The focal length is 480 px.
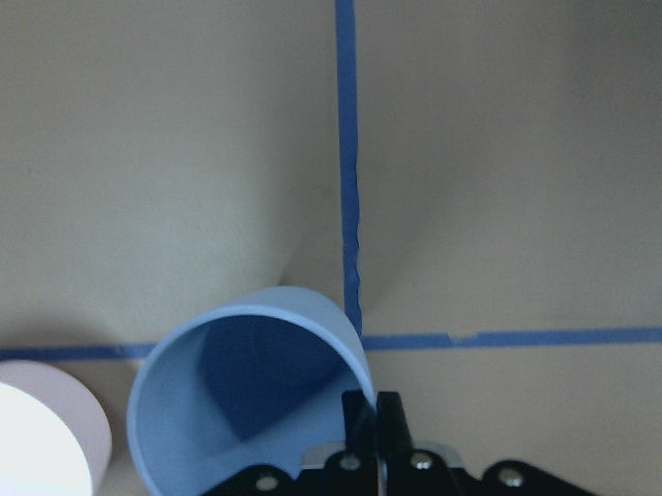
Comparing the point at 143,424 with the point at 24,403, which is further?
the point at 24,403

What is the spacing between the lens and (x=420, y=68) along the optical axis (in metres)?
0.255

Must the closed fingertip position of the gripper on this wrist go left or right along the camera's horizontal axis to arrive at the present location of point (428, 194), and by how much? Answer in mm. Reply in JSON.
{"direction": "right", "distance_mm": 40}

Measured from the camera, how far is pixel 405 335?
0.283m

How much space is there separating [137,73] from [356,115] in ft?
0.398

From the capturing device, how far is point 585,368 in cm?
28.3

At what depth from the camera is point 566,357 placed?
282 millimetres

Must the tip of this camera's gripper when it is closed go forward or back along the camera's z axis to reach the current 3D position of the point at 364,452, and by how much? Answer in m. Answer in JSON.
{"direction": "back", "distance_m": 0.041}

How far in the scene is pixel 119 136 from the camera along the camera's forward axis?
267mm

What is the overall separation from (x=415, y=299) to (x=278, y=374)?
0.292 feet

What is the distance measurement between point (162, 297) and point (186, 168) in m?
0.077

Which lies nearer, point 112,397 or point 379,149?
point 379,149

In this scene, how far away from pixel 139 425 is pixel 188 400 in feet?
0.111

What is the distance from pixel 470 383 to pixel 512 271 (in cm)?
7.2

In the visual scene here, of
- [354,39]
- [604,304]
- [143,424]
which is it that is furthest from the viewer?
[604,304]

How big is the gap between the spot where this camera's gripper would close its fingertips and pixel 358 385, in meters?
0.082

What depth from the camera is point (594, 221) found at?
0.267 meters

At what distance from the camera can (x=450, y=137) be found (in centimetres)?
26.1

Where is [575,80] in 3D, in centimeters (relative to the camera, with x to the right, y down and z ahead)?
(12.8, -9.0, 25.4)

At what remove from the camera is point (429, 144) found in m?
0.262

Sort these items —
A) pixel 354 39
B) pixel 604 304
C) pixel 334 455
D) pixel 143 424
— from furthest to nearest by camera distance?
pixel 604 304
pixel 354 39
pixel 143 424
pixel 334 455

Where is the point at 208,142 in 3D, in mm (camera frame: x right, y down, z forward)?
(-69, -60, 266)

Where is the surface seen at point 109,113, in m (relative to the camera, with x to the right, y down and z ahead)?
(-0.124, -0.076, 0.265)

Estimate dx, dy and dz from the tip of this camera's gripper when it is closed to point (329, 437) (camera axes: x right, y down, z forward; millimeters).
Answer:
(-14, 27, 54)

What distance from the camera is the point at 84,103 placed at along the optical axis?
264mm

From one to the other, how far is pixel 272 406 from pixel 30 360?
6.45 inches
